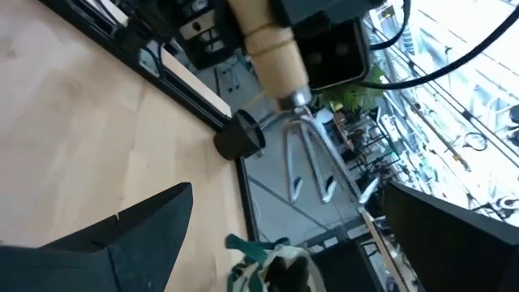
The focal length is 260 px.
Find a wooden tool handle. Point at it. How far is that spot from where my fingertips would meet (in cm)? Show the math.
Where the fingertips would meet: pixel (286, 192), depth: about 10.9 cm
Wooden tool handle: pixel (271, 45), depth: about 9.2 cm
Forward = object depth - fingertip depth = 9.2 - 10.9 = -1.7 cm
Right of the fingertips: about -0.7 cm
Down from the fingertips: about -5.4 cm
Total distance = sqrt(forward^2 + right^2 + down^2) = sqrt((-1.7)^2 + (-0.7)^2 + (-5.4)^2) = 5.7 cm
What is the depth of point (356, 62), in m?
0.183
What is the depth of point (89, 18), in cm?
47.7
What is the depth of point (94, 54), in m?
0.472
